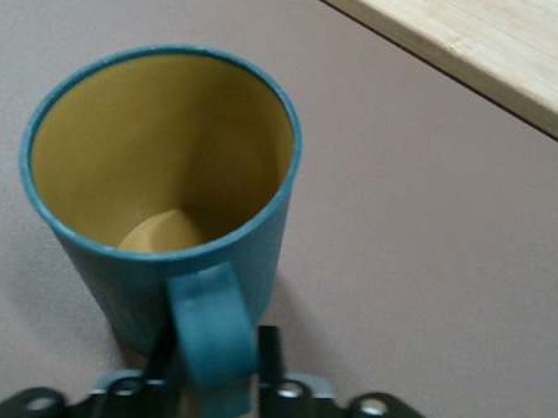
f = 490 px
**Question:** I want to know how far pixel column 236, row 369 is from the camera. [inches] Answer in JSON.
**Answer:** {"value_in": 4.7}

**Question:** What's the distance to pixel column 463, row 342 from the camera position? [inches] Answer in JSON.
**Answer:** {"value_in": 8.4}

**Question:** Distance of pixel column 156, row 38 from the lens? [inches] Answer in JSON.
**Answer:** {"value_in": 12.4}

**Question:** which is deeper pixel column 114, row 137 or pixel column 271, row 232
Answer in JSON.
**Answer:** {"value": "pixel column 114, row 137"}

